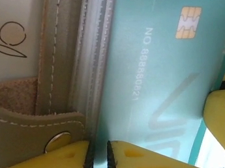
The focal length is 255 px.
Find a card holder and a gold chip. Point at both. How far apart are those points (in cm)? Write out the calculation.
Card holder: at (64, 32), depth ~ 7.5 cm
Gold chip: at (188, 22), depth ~ 8.6 cm
Difference across the image ~ 4.1 cm
Depth difference = 8.6 - 7.5 = 1.1 cm
Straight-line distance = sqrt(difference across the image**2 + depth difference**2) = sqrt(4.1**2 + 1.1**2) = 4.2 cm
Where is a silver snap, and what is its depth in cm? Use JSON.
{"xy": [57, 142], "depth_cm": 7.9}
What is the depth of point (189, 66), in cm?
9.4
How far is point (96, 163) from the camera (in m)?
0.094
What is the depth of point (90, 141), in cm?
8.9
